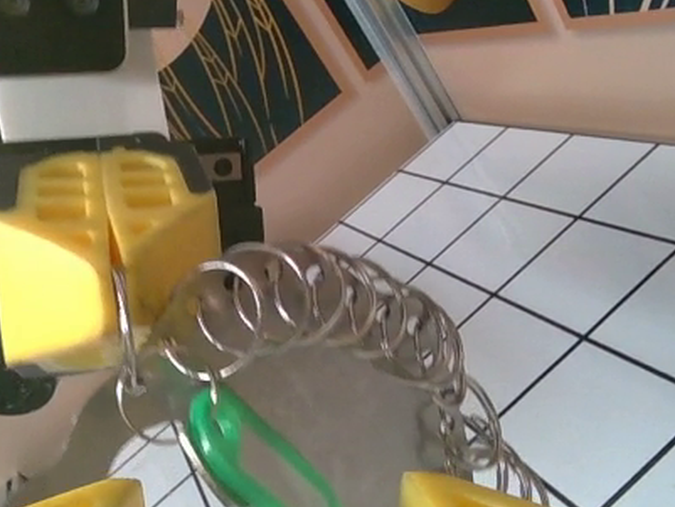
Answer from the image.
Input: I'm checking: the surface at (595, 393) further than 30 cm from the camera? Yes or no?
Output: Yes.
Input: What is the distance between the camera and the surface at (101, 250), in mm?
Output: Roughly 124 mm.
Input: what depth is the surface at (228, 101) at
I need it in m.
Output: Around 0.809 m.
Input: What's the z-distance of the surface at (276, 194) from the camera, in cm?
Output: It's roughly 86.5 cm from the lens.
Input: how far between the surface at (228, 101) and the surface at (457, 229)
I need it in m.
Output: I'd say 0.326 m.
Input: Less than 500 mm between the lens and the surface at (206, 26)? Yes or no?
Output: No.
